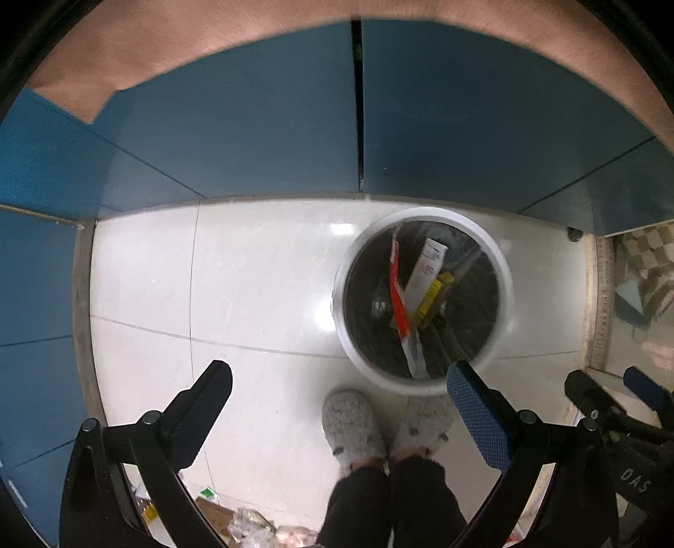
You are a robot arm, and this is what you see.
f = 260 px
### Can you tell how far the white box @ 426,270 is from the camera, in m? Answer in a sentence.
The distance from the camera to the white box @ 426,270 is 0.391 metres.

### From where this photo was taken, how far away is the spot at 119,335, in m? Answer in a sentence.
Seen from the camera, the spot at 119,335 lies at a depth of 0.654 metres.

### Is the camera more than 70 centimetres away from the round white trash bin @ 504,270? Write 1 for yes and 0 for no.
0

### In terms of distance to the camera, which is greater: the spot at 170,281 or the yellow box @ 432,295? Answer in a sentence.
Out of the spot at 170,281 and the yellow box @ 432,295, the one further from the camera is the spot at 170,281.

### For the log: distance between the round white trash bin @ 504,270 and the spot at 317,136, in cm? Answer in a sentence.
The round white trash bin @ 504,270 and the spot at 317,136 are 30.3 centimetres apart.

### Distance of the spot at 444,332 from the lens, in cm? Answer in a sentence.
The spot at 444,332 lies at roughly 42.5 centimetres from the camera.

